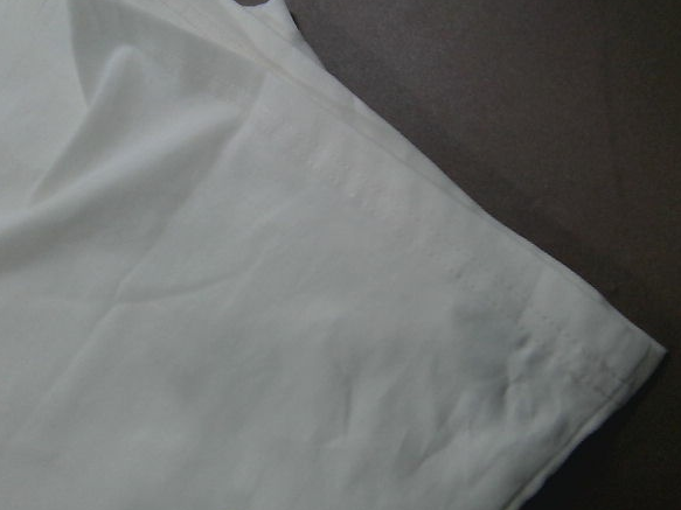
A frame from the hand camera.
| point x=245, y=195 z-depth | 210 mm. |
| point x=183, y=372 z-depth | 205 mm. |
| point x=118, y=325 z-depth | 220 mm. |
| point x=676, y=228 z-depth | 160 mm. |
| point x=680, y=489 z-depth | 148 mm. |
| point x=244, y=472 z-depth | 188 mm. |
